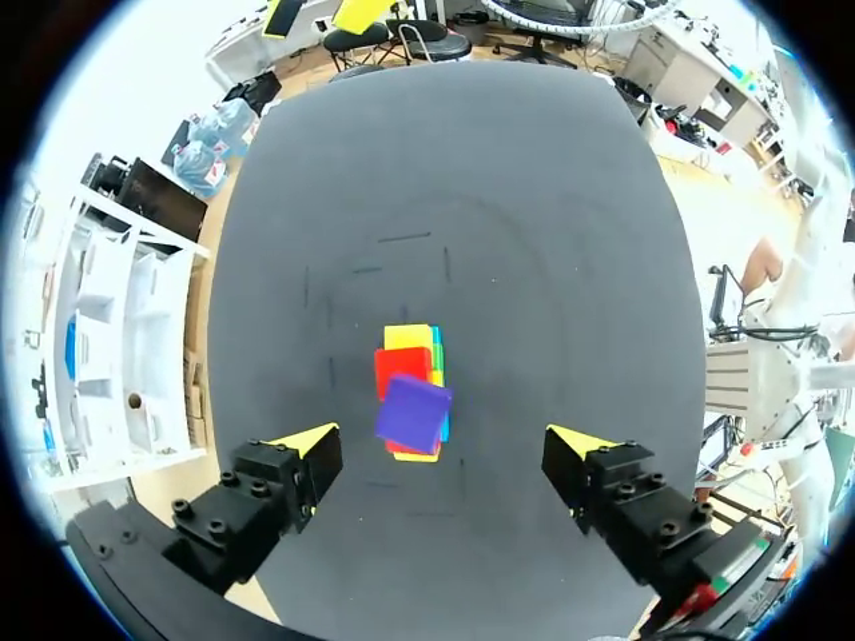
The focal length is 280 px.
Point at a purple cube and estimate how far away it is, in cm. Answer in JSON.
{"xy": [414, 410], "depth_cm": 14.3}
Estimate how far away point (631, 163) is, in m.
0.287
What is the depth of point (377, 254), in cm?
29.4
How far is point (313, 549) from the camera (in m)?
0.252
